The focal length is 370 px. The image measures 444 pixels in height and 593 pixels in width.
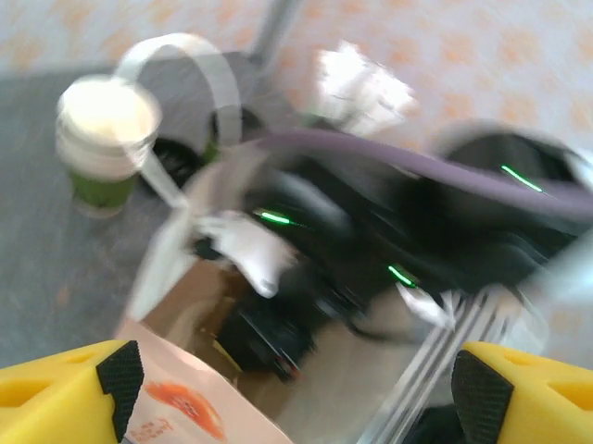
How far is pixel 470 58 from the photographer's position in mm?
602

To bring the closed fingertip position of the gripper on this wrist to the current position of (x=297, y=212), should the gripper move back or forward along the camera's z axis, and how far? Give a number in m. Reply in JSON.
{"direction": "forward", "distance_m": 0.099}

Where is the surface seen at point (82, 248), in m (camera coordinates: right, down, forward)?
(-0.256, 0.031, 0.444)

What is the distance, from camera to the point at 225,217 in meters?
0.27

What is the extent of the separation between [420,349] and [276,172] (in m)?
0.52

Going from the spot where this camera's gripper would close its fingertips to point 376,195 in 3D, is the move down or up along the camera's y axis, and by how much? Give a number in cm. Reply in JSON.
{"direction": "up", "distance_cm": 4.9}

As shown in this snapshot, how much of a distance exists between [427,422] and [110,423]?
1.792 feet

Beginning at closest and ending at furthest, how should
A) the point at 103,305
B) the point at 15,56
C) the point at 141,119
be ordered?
the point at 141,119 < the point at 103,305 < the point at 15,56

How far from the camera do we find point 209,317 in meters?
0.32

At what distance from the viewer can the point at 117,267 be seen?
1.476ft

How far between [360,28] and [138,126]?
0.51 meters

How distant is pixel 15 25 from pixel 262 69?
50.9cm

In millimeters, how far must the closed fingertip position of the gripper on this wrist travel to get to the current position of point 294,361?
170

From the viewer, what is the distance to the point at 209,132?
50.2 centimetres

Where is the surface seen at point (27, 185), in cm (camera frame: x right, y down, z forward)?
(-33.2, -4.7, 45.3)

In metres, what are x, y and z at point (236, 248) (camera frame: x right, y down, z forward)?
(-0.040, 0.019, 0.265)

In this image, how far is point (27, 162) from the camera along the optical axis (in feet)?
1.54

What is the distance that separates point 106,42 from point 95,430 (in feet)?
2.19

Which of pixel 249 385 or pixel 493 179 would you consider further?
pixel 249 385

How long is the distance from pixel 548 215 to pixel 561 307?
0.66 metres

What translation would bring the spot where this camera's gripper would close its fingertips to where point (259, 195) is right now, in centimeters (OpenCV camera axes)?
(-1.8, -4.9, 9.4)

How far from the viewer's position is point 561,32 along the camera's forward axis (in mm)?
517

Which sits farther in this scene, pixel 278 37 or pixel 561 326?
pixel 278 37

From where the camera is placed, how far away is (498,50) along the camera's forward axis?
57.2cm

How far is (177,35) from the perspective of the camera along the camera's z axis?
671 mm

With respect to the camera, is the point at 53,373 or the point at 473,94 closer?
the point at 53,373

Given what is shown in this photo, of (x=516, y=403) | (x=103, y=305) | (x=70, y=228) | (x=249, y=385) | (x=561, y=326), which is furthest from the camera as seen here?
(x=561, y=326)
